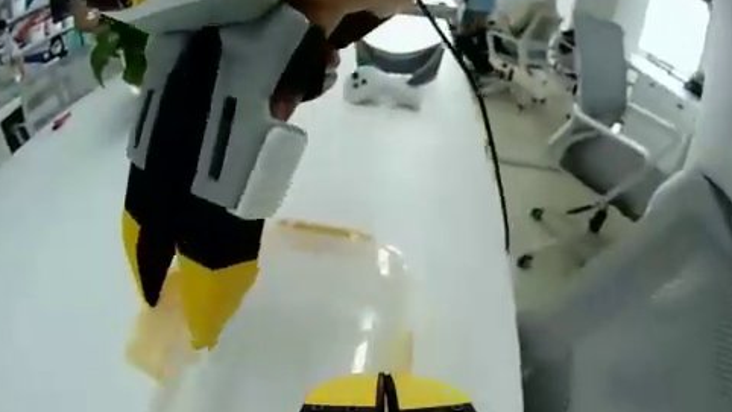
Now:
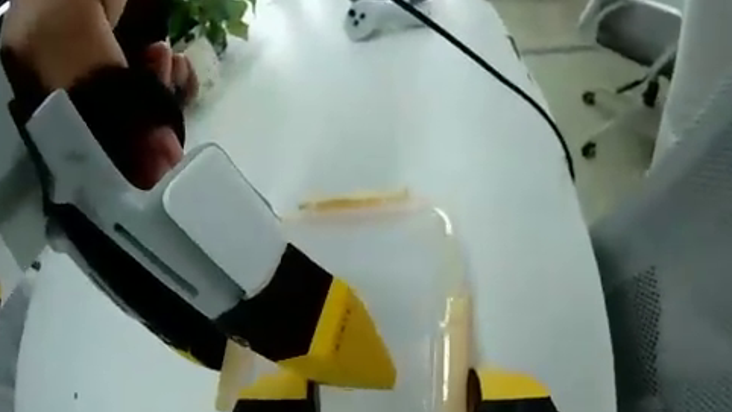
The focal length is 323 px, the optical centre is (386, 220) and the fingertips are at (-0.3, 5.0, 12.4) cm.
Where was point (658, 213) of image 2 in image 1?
[585, 303]
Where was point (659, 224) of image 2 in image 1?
[584, 312]
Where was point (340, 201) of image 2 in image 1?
[316, 226]
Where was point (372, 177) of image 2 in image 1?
[342, 216]
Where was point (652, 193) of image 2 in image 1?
[579, 288]
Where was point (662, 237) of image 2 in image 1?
[583, 325]
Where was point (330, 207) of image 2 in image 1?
[305, 229]
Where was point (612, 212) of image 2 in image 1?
[537, 308]
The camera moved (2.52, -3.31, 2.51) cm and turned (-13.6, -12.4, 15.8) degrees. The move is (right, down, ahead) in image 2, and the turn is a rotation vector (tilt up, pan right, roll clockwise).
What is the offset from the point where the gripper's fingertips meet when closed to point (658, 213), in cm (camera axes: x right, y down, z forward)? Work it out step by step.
Match in image 1: (585, 303)
Lens distortion: too large to triangulate
Depth ≈ 13.9 cm
Right of the camera ≈ 15.9 cm
Down from the camera ≈ -0.4 cm
From the fingertips = (right, down, depth) − fingertips = (15.9, -0.4, 13.9) − (-0.3, 5.0, 12.4) = (16.2, -5.4, 1.5) cm
Between the fingers? no
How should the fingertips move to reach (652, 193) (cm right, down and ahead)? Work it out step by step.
Match in image 1: (579, 288)
Lens distortion: too large to triangulate
Depth ≈ 14.4 cm
Right of the camera ≈ 15.9 cm
Down from the camera ≈ -1.6 cm
From the fingertips = (right, down, depth) − fingertips = (15.9, -1.6, 14.4) − (-0.3, 5.0, 12.4) = (16.2, -6.6, 2.0) cm
Between the fingers? no
